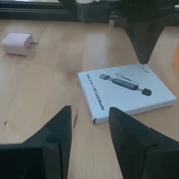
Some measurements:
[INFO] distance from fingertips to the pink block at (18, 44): 9.2 inches
